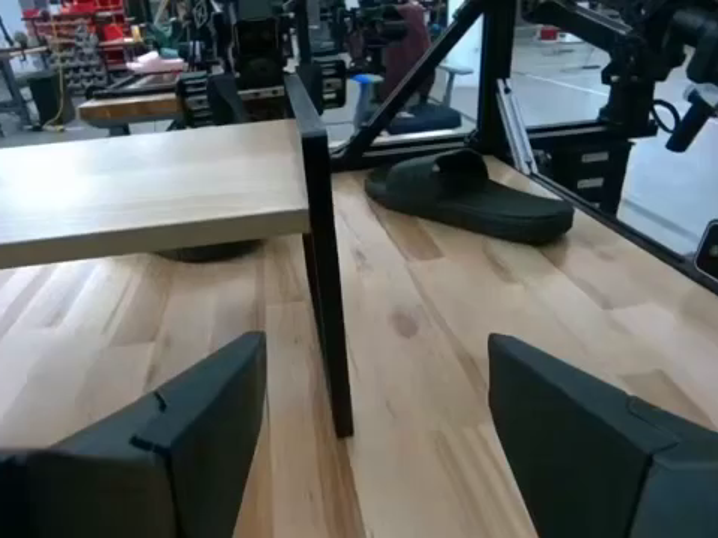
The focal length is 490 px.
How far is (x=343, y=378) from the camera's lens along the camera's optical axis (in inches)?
10.33

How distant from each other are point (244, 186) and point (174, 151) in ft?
0.334

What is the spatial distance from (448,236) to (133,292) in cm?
32.4

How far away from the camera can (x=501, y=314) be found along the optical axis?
0.397 metres

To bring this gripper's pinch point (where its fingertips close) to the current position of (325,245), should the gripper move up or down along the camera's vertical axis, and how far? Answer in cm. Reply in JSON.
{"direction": "up", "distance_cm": 3.1}

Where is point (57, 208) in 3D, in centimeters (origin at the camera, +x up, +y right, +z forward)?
(3.1, -15.2, 23.7)

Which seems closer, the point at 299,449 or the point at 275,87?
the point at 299,449

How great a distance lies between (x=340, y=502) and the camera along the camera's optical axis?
25.4cm

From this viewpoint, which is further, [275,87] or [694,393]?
[275,87]

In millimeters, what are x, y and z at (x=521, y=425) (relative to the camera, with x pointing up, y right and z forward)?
(-29, 30, 89)

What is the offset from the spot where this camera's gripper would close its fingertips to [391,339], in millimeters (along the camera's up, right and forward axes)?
(-35, 18, 264)

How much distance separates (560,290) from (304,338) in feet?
0.731

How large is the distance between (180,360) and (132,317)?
0.089 m

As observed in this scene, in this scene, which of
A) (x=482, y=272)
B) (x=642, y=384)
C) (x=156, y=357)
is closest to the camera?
(x=642, y=384)

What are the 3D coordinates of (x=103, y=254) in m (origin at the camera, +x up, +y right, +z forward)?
(0.006, -0.114, 0.211)

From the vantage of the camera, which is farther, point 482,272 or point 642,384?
point 482,272

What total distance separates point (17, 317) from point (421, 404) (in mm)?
372

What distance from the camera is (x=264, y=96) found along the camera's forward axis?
528mm

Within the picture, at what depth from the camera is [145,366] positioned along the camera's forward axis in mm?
356

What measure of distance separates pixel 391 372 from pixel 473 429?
71 millimetres

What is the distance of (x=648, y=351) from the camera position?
349 mm

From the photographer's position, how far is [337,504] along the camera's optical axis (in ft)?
0.830

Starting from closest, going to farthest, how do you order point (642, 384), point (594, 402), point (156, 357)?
point (594, 402)
point (642, 384)
point (156, 357)

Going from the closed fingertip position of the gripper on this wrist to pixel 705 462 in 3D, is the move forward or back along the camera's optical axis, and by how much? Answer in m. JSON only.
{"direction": "back", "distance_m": 0.053}

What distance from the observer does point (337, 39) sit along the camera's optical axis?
22.04 inches

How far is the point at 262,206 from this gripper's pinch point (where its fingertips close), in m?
0.132

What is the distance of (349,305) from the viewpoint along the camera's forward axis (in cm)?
41.9
